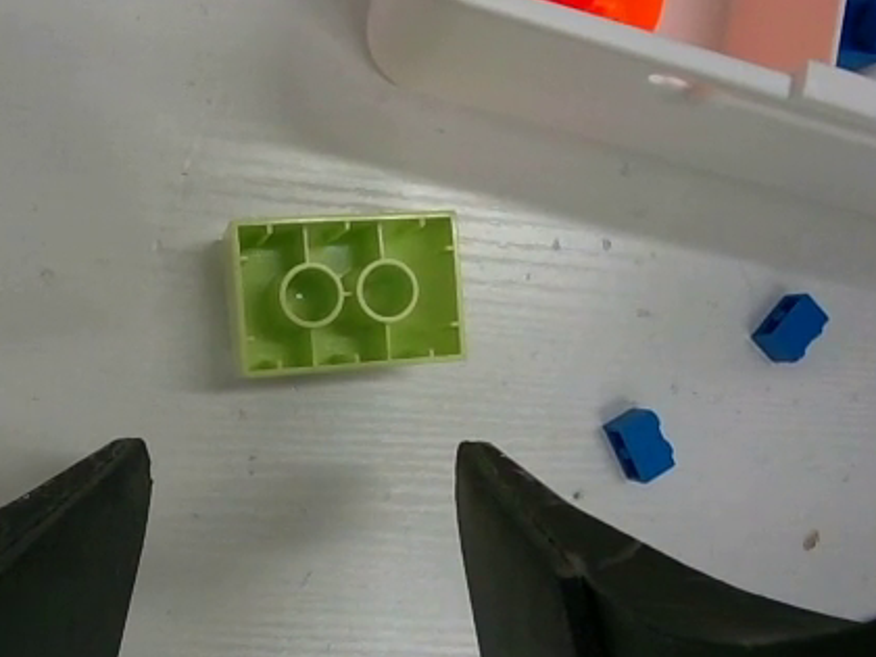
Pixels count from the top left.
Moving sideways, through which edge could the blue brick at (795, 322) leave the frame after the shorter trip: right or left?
right
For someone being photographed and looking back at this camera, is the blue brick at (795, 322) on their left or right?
left
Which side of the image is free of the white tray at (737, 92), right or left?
left
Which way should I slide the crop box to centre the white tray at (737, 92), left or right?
right
